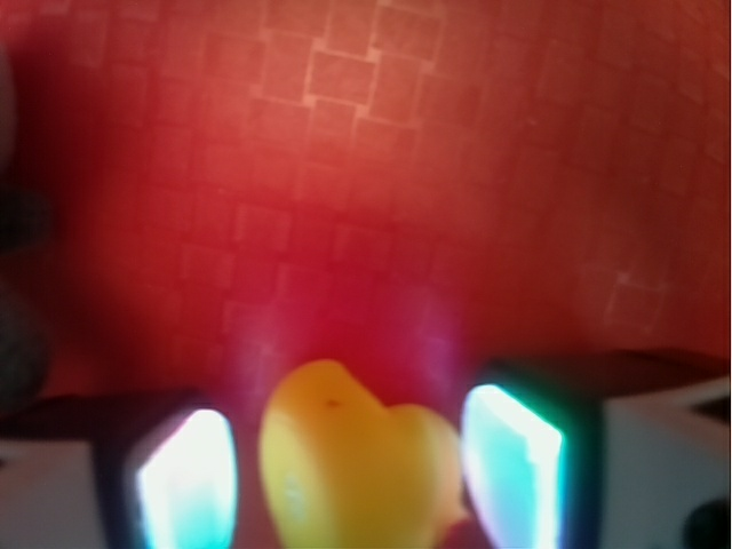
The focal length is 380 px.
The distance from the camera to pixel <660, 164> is 0.06 meters.
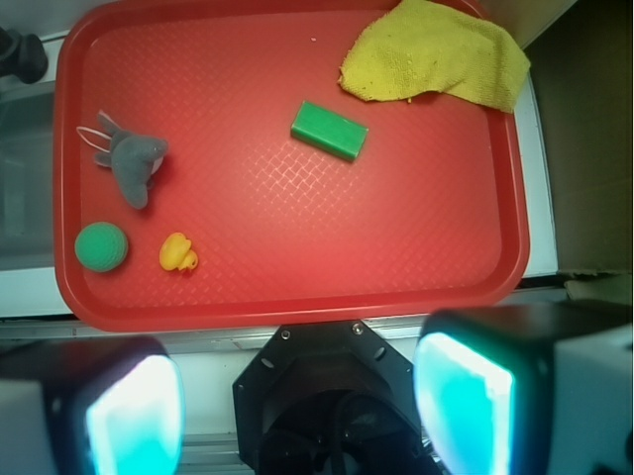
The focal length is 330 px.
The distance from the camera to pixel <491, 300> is 0.27 meters.
